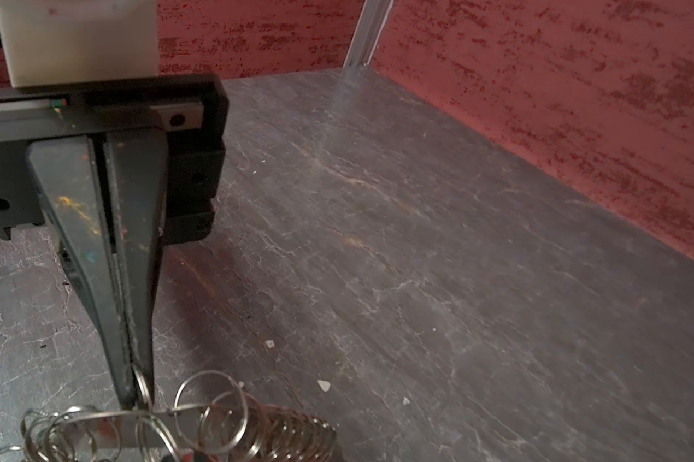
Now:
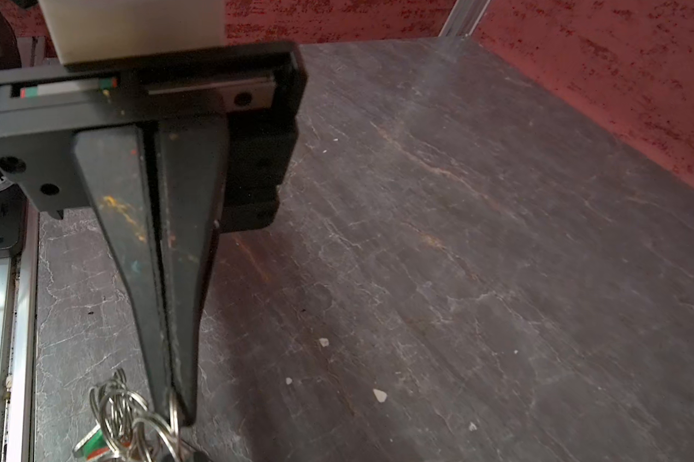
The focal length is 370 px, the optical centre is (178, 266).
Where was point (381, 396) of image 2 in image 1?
[325, 386]
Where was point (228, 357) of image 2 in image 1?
[183, 371]
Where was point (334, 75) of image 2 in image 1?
[256, 105]
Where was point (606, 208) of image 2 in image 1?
[491, 199]
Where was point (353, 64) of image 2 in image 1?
[272, 94]
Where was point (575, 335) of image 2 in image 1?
[479, 308]
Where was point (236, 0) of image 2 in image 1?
[162, 43]
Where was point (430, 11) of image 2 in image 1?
[333, 46]
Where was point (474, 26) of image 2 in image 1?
[370, 57]
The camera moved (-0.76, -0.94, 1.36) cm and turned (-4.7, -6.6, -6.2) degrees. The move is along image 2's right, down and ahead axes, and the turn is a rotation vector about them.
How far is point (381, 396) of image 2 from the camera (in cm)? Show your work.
Match in image 1: (325, 386)
Lens distortion: small, but non-square pixels can throw off triangulation
Depth by eye ≈ 25.6 cm
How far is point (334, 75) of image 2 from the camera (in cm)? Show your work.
Match in image 1: (256, 105)
Lens distortion: small, but non-square pixels can throw off triangulation
Depth by eye ≈ 52.9 cm
